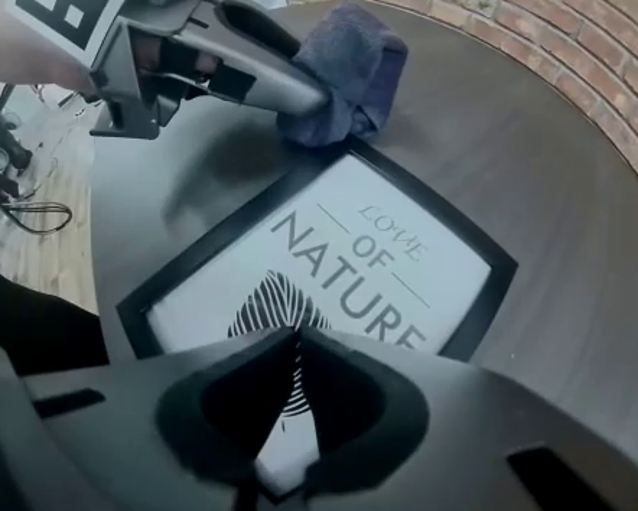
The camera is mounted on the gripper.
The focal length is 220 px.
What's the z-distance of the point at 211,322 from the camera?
Maybe 0.116 m.

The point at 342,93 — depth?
The depth is 0.125 m.

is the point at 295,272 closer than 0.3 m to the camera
yes

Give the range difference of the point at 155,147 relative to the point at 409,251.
0.038 m farther.

